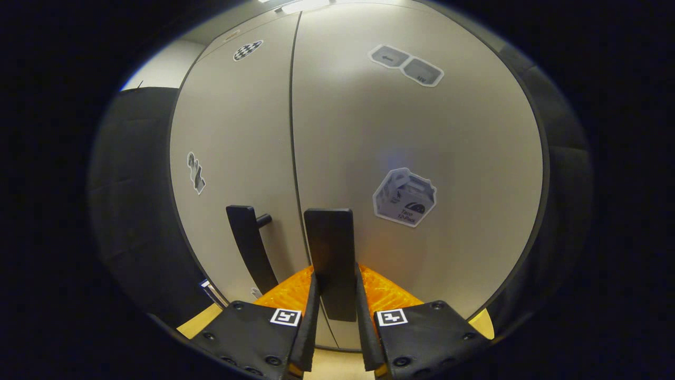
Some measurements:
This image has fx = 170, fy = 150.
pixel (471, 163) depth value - 10.5 centimetres
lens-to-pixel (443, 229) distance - 12.9 centimetres
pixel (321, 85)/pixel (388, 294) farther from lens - Pixel (321, 85)
